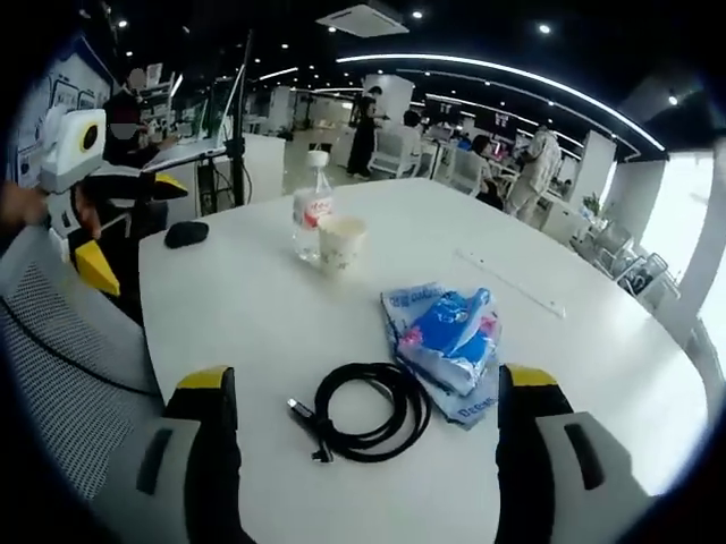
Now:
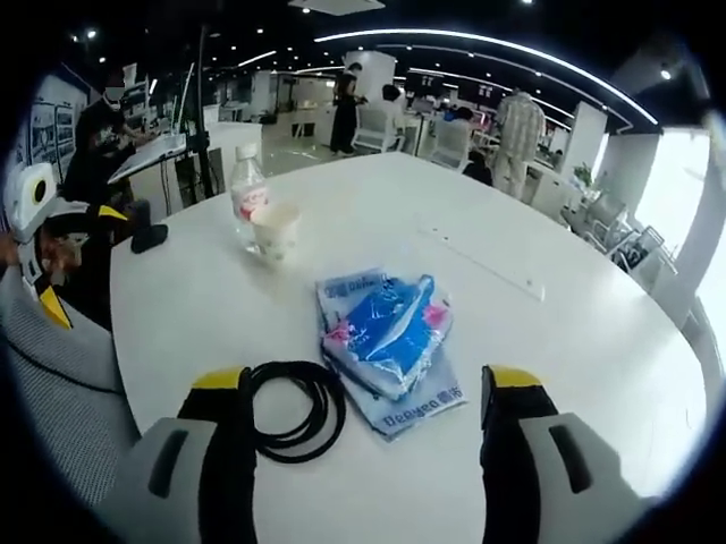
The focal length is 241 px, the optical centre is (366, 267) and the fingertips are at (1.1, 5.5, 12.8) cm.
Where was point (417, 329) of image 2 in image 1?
[478, 334]
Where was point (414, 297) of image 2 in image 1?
[477, 306]
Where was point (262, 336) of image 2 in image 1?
[327, 340]
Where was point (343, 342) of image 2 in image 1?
[417, 345]
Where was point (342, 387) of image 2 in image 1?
[418, 385]
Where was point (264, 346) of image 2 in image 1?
[331, 349]
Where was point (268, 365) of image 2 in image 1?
[348, 366]
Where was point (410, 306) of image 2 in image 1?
[475, 314]
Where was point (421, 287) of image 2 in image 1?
[481, 298]
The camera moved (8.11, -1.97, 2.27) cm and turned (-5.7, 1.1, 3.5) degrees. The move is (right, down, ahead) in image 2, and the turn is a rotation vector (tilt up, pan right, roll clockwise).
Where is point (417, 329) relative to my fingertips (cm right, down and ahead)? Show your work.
Same point in image 1: (478, 334)
Lens distortion: too large to triangulate
Depth: about 25.3 cm
Right of the camera: about 5.5 cm
Down from the camera: about 6.7 cm
Offset = (right, down, depth) - fingertips = (5.5, 6.7, 25.3) - (1.1, 5.5, 12.8) = (4.4, 1.2, 12.5) cm
Would closing now pinch that exact spot? no
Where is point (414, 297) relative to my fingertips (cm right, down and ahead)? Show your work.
Same point in image 1: (477, 306)
Lens distortion: too large to triangulate
Depth: about 25.3 cm
Right of the camera = (x - centre x) * depth / focal length = (414 - 366) * 25.3 / 241 = 5.0 cm
Down from the camera = (y - centre y) * depth / focal length = (297 - 267) * 25.3 / 241 = 3.1 cm
Offset = (right, down, depth) - fingertips = (5.0, 3.1, 25.3) - (1.1, 5.5, 12.8) = (3.9, -2.4, 12.5) cm
Would closing now pinch that exact spot? no
